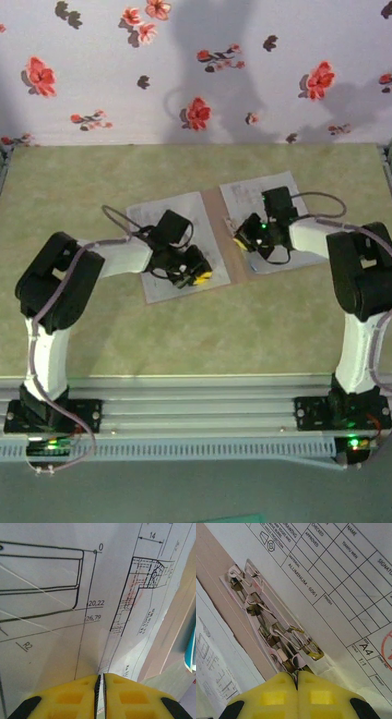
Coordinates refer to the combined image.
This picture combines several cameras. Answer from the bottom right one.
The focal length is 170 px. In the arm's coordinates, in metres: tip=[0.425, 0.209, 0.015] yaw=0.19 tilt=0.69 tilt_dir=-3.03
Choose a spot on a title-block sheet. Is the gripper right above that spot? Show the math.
Title-block sheet: at (350, 574)
Where the gripper would land: (301, 676)
Error right in the picture ≈ 0.023 m
Error up in the picture ≈ 0.059 m
Picture right, in the arm's axes = (cos(yaw), sin(yaw)) = (cos(0.19), sin(0.19)) = (0.982, 0.189)
Picture up, in the arm's axes = (-sin(yaw), cos(yaw)) = (-0.189, 0.982)
Move = error right * picture right + error up * picture up = 0.023 * (0.982, 0.189) + 0.059 * (-0.189, 0.982) = (0.011, 0.062) m
Goal = tip + move = (0.425, 0.209) + (0.011, 0.062) = (0.436, 0.271) m
Distance to move = sqrt(0.011^2 + 0.062^2) = 0.063 m
Lined up (within 0.02 m)? 0.063 >= 0.02, so no
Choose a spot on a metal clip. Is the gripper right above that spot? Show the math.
Metal clip: at (271, 624)
Where the gripper would land: (301, 676)
Error right in the picture ≈ -0.019 m
Error up in the picture ≈ 0.028 m
Picture right, in the arm's axes = (cos(yaw), sin(yaw)) = (cos(0.19), sin(0.19)) = (0.982, 0.189)
Picture up, in the arm's axes = (-sin(yaw), cos(yaw)) = (-0.189, 0.982)
Move = error right * picture right + error up * picture up = -0.019 * (0.982, 0.189) + 0.028 * (-0.189, 0.982) = (-0.024, 0.024) m
Goal = tip + move = (0.425, 0.209) + (-0.024, 0.024) = (0.401, 0.233) m
Distance to move = sqrt((-0.024)^2 + 0.024^2) = 0.034 m
Lined up (within 0.02 m)? 0.034 >= 0.02, so no
